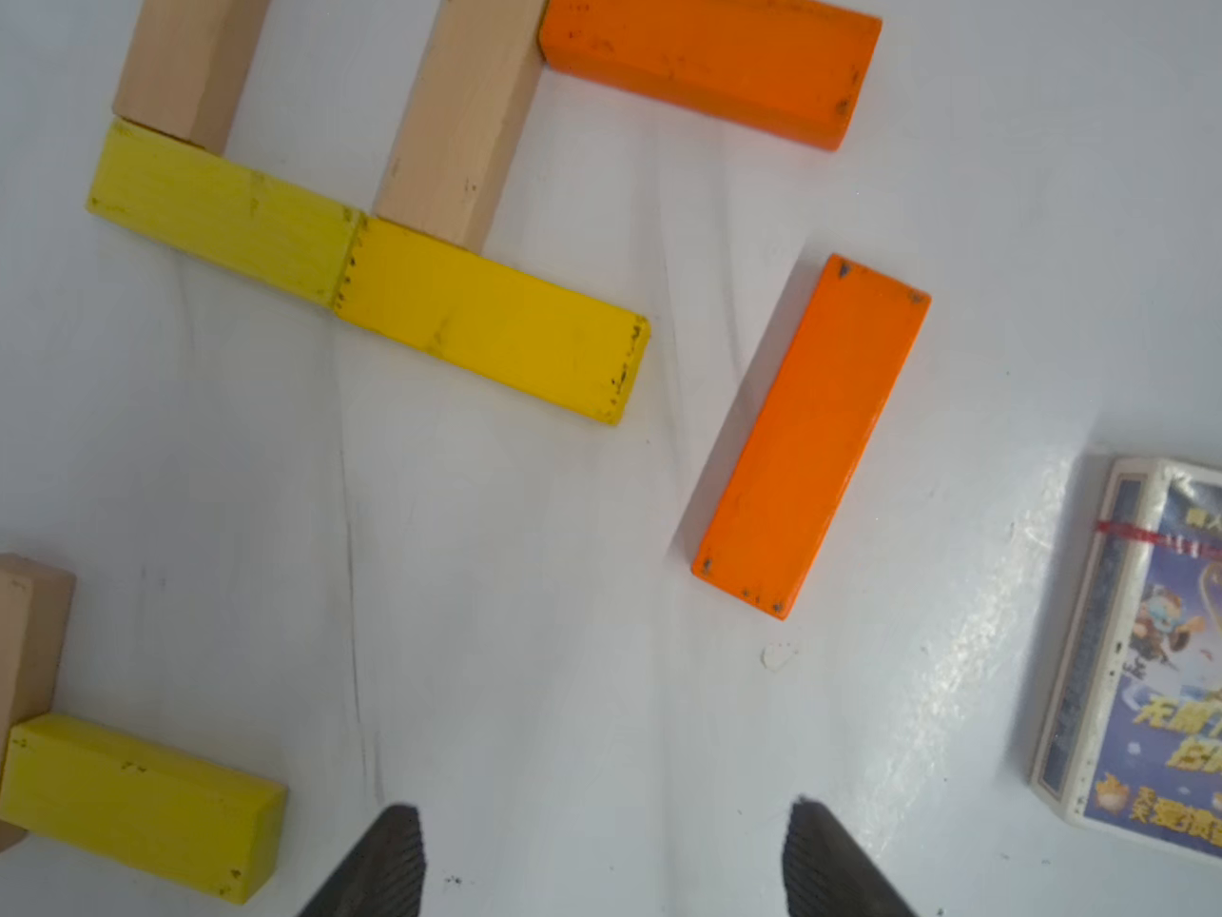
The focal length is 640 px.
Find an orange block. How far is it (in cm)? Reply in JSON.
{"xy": [840, 369], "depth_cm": 16.9}
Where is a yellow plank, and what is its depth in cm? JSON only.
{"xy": [181, 817], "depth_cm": 19.6}
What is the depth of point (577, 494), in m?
0.193
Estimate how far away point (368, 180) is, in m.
0.201
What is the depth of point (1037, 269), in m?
0.176
